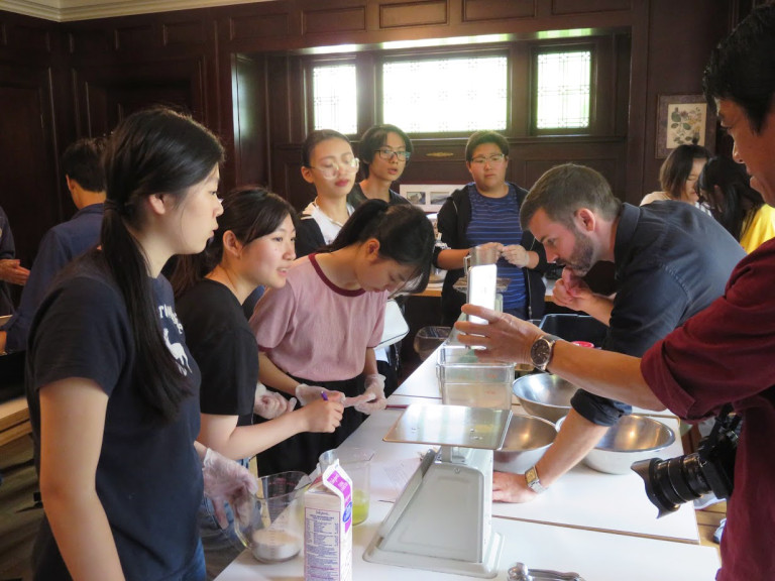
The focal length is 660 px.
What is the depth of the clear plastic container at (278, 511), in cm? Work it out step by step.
Endpoints: (274, 474), (274, 563)
Physical size ≈ 14.8 cm
Apparent size = 563 - 474 = 89 px
Distance from the camera = focal length * physical size / apparent size = 660 * 14.8 / 89 = 109.8 cm
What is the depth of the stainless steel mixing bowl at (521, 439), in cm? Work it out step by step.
Endpoints: (537, 417), (511, 473)
Physical size ≈ 14.6 cm
Apparent size = sqrt((537 - 511)^2 + (473 - 417)^2) = 62 px
Distance from the camera = focal length * physical size / apparent size = 660 * 14.6 / 62 = 155.4 cm
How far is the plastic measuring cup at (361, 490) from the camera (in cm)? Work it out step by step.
Endpoints: (354, 449), (354, 525)
Physical size ≈ 14.7 cm
Apparent size = 525 - 449 = 76 px
Distance from the camera = focal length * physical size / apparent size = 660 * 14.7 / 76 = 127.7 cm
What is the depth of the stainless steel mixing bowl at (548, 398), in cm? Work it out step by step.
Endpoints: (512, 385), (571, 406)
Physical size ≈ 18.4 cm
Apparent size = sqrt((571 - 512)^2 + (406 - 385)^2) = 63 px
Distance from the camera = focal length * physical size / apparent size = 660 * 18.4 / 63 = 192.8 cm
